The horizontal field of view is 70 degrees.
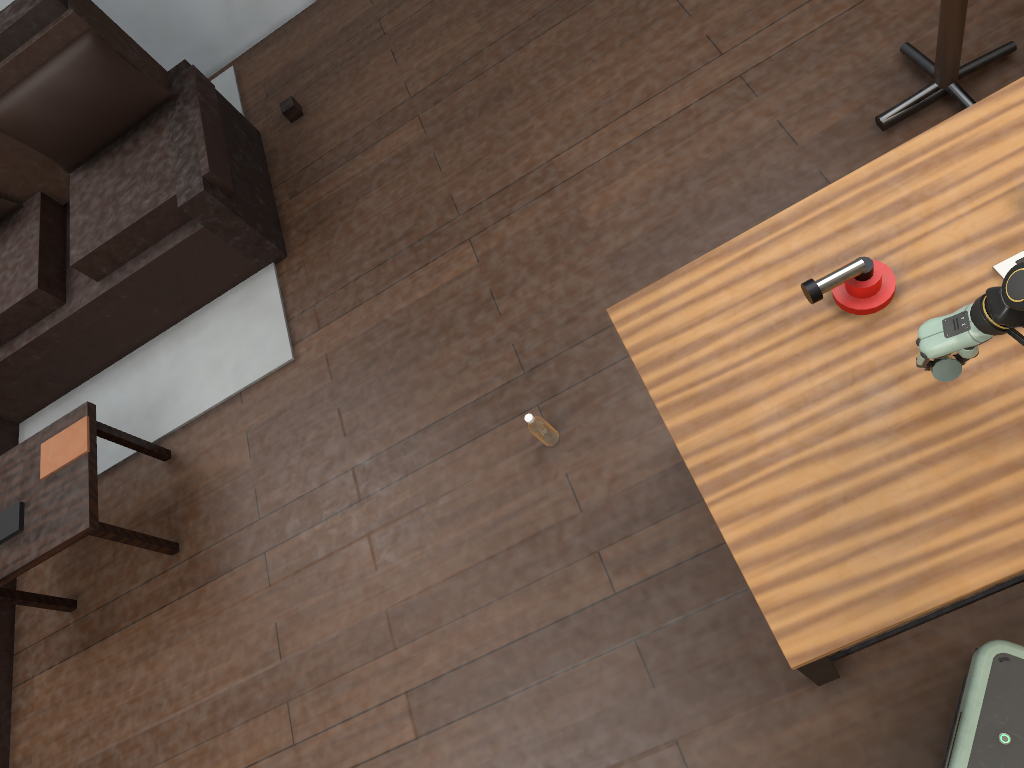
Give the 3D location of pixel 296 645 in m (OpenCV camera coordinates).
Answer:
(-0.755, 0.917, 2.586)

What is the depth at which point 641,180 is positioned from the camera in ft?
9.072

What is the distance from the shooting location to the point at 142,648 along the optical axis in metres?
2.867

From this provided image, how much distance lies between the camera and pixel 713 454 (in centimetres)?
140.4

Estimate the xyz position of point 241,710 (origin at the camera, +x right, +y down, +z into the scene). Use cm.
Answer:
(-94.4, 113.9, 257.3)

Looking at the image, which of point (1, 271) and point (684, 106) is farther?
point (1, 271)

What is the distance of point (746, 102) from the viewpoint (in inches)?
106.62

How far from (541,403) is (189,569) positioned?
62.12 inches

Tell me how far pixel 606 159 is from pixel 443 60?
1171 millimetres

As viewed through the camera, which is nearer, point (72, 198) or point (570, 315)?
point (570, 315)

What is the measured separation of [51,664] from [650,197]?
304.3 centimetres

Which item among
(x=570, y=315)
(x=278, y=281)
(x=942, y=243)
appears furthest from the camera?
(x=278, y=281)

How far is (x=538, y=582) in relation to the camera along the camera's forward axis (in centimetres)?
231.3

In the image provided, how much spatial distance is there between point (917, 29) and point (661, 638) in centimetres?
221.3

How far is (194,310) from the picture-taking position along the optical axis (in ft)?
11.531

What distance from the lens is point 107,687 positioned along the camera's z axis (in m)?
2.862

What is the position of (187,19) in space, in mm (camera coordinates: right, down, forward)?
(-1796, -2017, 4082)

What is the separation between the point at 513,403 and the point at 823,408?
137.9cm

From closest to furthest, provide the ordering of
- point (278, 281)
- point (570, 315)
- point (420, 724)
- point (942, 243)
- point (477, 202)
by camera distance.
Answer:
point (942, 243)
point (420, 724)
point (570, 315)
point (477, 202)
point (278, 281)

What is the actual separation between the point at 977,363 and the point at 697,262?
0.557 metres

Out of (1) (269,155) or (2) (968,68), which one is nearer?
(2) (968,68)

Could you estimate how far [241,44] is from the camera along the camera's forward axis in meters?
4.284

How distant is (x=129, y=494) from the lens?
3.241m
